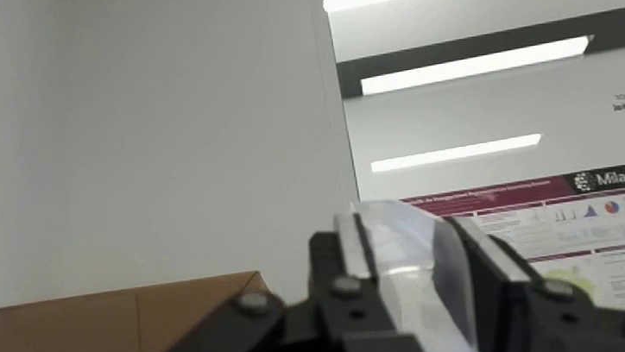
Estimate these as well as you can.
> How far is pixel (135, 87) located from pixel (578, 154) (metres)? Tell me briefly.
Somewhere around 1.41 metres.
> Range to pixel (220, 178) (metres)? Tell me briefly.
1.24 metres or so.
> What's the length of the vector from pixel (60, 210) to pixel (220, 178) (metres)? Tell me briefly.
0.33 metres
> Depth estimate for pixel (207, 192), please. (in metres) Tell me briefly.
Close to 1.23 metres.
